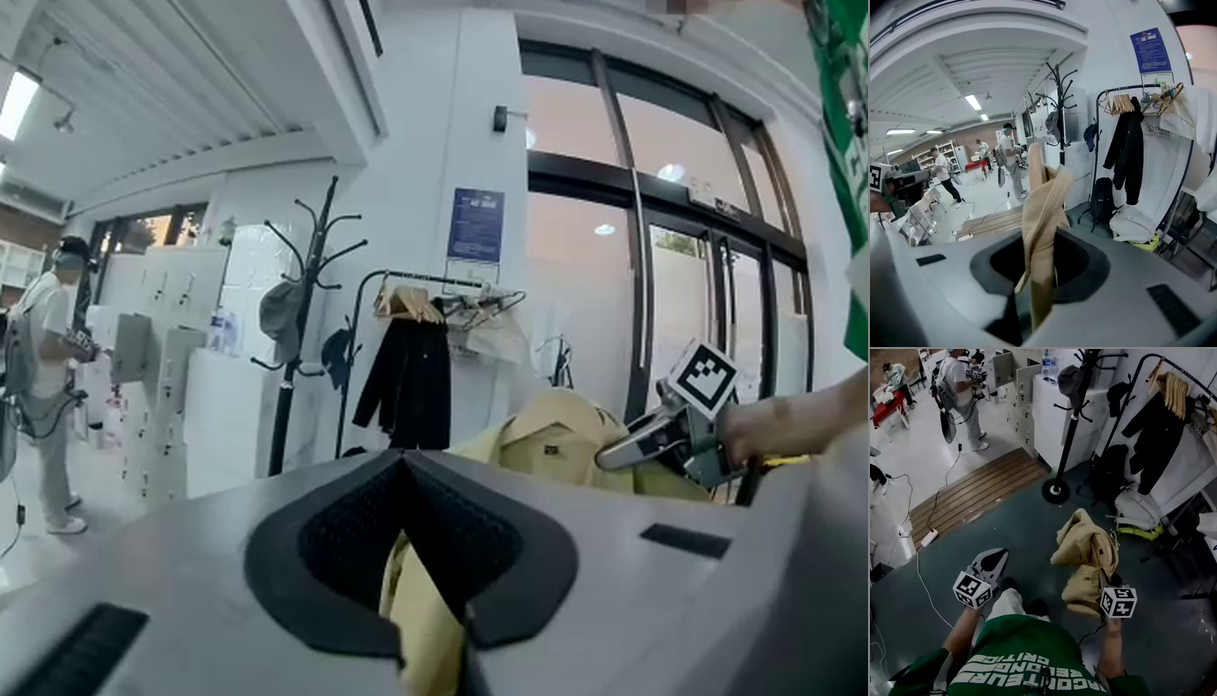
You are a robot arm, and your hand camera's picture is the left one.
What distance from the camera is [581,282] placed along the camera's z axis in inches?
70.02

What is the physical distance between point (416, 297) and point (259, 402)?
829 millimetres

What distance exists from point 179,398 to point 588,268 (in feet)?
8.485

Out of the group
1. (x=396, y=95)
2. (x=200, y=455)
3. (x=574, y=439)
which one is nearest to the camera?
(x=574, y=439)

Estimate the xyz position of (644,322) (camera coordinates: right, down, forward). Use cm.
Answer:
(145.8, -14.1, 167.6)

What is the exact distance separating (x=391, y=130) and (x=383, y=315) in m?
1.359

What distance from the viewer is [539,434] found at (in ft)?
1.205

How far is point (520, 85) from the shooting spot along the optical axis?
4.897ft

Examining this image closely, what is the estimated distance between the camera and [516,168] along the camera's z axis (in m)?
1.480

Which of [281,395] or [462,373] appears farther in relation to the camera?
[462,373]

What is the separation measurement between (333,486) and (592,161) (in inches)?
100.27

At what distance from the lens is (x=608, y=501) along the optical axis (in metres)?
0.071

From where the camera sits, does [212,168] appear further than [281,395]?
Yes

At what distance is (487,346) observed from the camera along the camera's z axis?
53.95 inches

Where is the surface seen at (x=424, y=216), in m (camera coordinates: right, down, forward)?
(-0.040, -0.785, 1.512)

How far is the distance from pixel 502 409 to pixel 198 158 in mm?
3201

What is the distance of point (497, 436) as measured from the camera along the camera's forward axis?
376 millimetres

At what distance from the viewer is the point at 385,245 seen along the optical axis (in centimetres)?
152.1

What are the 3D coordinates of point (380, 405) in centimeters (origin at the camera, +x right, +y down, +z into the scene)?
(-29.5, 32.6, 148.8)

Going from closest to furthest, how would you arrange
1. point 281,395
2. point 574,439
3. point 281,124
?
point 574,439, point 281,395, point 281,124

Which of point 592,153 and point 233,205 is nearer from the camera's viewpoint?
point 233,205

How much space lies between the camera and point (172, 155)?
1502mm

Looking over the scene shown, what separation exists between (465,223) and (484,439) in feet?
4.603
